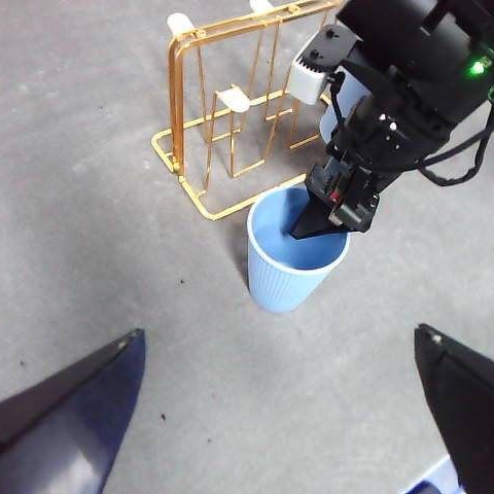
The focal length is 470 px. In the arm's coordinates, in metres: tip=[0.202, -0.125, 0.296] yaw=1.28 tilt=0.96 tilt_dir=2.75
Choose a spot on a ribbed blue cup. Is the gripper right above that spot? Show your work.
Ribbed blue cup: pixel (275, 283)
Where the gripper would land: (228, 484)
Offset right in the picture: about 0.026 m
Offset up in the picture: about 0.140 m
Picture right, in the arm's axes = (cos(yaw), sin(yaw)) = (cos(1.28), sin(1.28)) = (0.287, 0.958)
Picture up, in the arm's axes = (-sin(yaw), cos(yaw)) = (-0.958, 0.287)
Move = offset right * picture right + offset up * picture up = 0.026 * (0.287, 0.958) + 0.140 * (-0.958, 0.287) = (-0.127, 0.065) m
Target = tip + move = (0.202, -0.125) + (-0.127, 0.065) = (0.075, -0.060) m
Distance to move = sqrt((-0.127)^2 + 0.065^2) = 0.143 m
Lined up (within 0.02 m)? 0.143 >= 0.02, so no
